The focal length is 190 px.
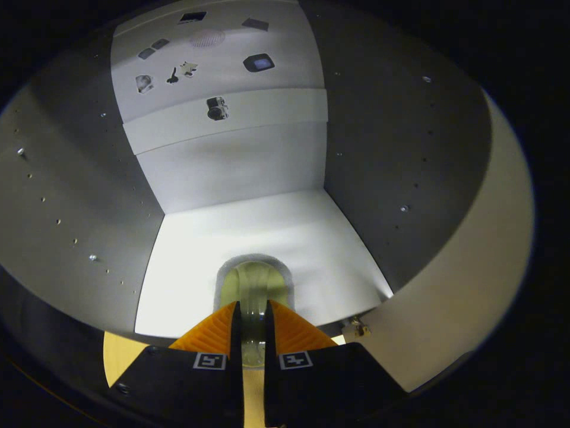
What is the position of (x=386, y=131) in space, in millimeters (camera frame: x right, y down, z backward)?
(115, -103, -174)

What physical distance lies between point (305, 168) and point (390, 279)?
10.38 inches

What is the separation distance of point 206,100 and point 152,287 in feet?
1.102

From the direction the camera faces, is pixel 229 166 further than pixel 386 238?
Yes

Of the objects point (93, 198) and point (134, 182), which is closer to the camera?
point (93, 198)

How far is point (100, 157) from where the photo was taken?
16.2 centimetres

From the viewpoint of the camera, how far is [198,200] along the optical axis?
14.07 inches

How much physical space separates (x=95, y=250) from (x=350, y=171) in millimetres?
365

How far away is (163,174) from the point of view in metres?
0.301

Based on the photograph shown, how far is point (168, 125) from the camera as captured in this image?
0.802 ft

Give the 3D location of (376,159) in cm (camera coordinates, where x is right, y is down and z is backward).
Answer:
(11.3, -7.6, -21.0)

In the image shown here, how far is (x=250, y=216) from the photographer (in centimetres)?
33.5

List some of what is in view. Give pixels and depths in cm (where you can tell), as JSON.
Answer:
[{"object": "hinge fitting", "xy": [358, 325], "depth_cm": 25.2}, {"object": "cabinet floor", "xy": [226, 238], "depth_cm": 29.4}, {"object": "open door", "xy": [469, 280]}, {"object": "pale back panel", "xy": [233, 166], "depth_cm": 32.9}]

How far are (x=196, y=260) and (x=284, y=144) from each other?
26.2 cm

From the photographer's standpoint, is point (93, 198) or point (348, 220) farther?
point (348, 220)

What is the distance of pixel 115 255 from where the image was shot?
0.175 metres

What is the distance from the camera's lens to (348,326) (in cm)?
29.8

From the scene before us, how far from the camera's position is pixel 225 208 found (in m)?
0.359
